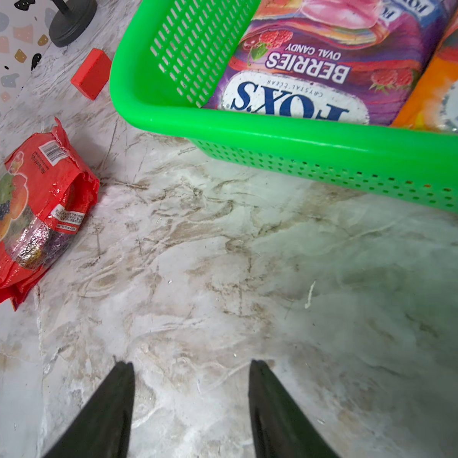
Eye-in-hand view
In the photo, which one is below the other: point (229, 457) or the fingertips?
In the photo, point (229, 457) is below the fingertips.
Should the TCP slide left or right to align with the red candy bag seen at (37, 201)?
Looks like left.
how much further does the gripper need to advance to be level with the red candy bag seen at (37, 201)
Around 18.8 cm to go.
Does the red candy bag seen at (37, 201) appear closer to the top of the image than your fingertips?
Yes.
